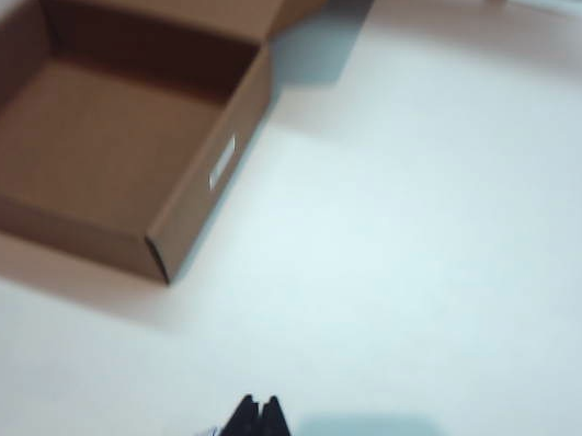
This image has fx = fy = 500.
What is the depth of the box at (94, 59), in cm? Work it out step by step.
Physical span ≈ 21.3 cm
Opposite edges: (9, 13), (246, 142)
Apparent span = sqrt((246 - 9)^2 + (142 - 13)^2) = 270 px
Depth = focal length * physical span / apparent span = 500 * 21.3 / 270 = 39.4 cm
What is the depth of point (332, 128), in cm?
40.9
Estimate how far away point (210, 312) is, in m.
0.319
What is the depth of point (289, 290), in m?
0.328
